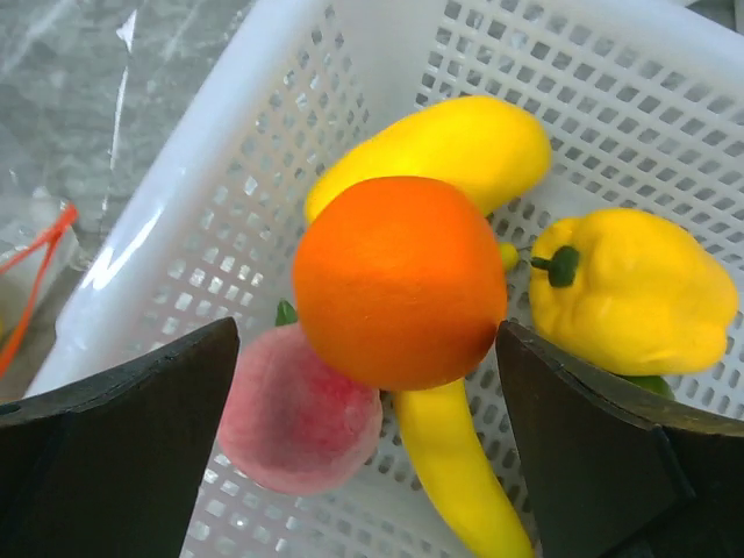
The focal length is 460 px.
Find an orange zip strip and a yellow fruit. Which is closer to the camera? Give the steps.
Orange zip strip: pixel (52, 235), depth ≈ 25.1 cm
Yellow fruit: pixel (484, 145), depth ≈ 20.0 cm
Depths: 20.0 < 25.1
Closer: yellow fruit
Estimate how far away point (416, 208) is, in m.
0.14
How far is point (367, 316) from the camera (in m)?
0.14
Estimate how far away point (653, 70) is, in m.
0.18
